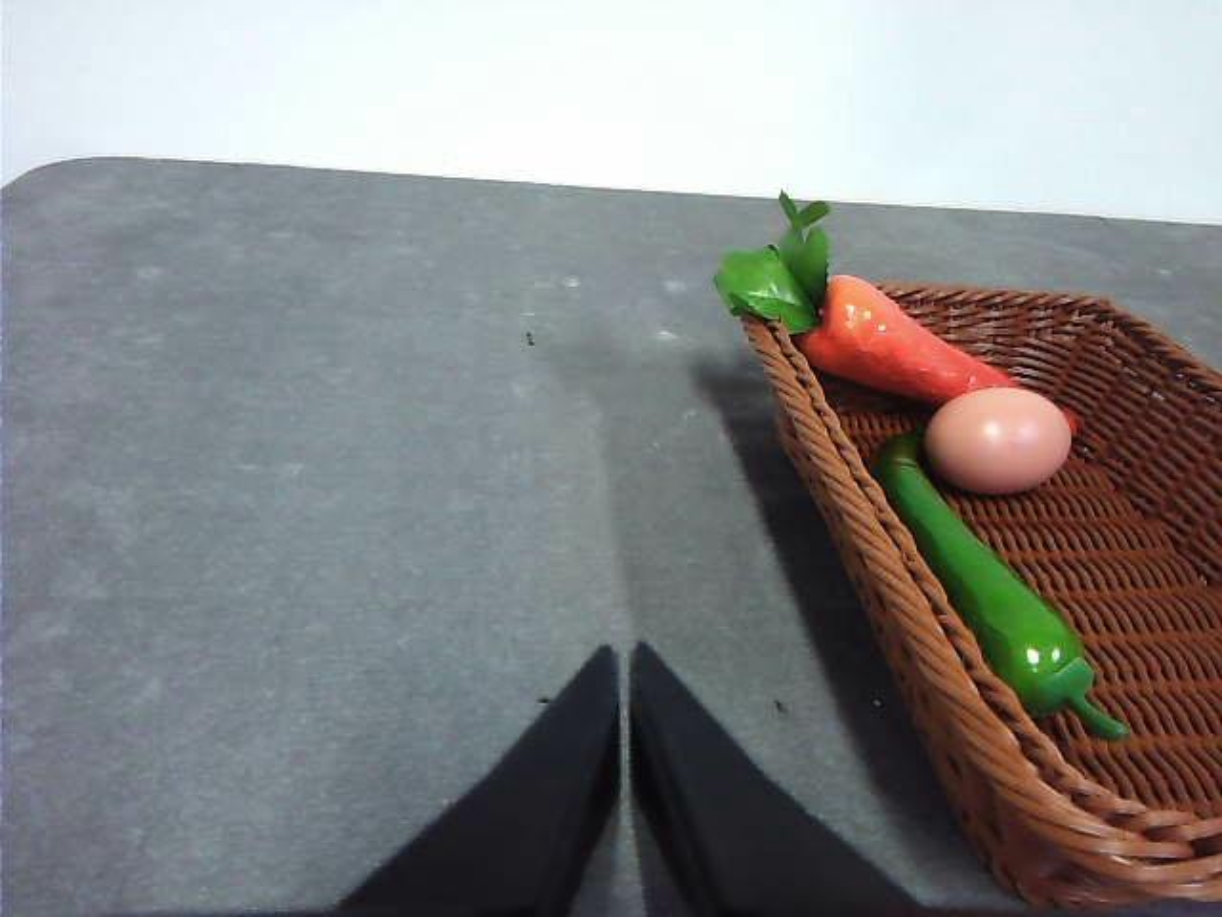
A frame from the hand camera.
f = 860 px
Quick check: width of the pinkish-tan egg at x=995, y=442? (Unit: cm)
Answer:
~5.7 cm.
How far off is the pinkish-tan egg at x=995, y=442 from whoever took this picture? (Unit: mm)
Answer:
~346 mm.
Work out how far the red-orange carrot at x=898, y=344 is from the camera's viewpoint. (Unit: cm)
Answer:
~37.4 cm.
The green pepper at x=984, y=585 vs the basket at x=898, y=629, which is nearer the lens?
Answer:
The basket.
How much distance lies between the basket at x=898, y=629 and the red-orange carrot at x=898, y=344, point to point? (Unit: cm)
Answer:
~17.8 cm.
